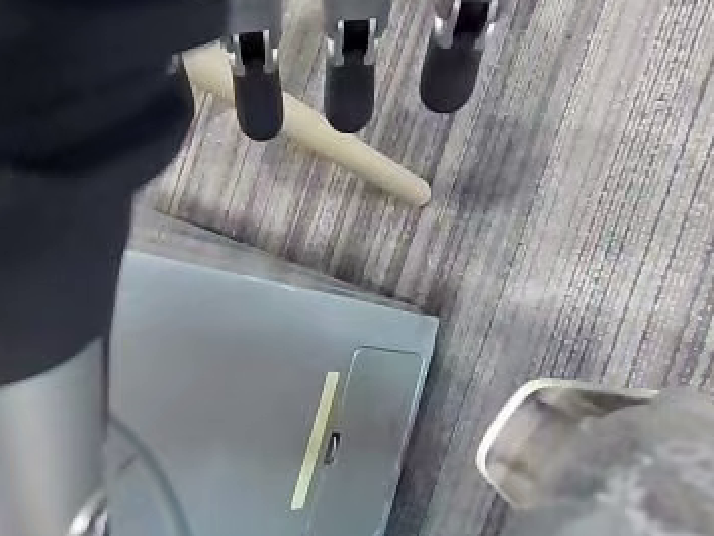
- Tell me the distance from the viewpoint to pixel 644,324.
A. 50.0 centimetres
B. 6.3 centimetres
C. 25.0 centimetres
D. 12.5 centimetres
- A
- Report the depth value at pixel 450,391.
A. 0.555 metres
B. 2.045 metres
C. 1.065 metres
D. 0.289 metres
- A
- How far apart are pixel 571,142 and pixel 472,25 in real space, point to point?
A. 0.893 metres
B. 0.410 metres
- B
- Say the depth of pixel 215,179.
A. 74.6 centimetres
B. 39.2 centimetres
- A
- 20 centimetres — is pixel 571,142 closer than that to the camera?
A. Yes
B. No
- B
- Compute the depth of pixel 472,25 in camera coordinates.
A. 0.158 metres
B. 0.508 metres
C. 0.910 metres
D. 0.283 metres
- A
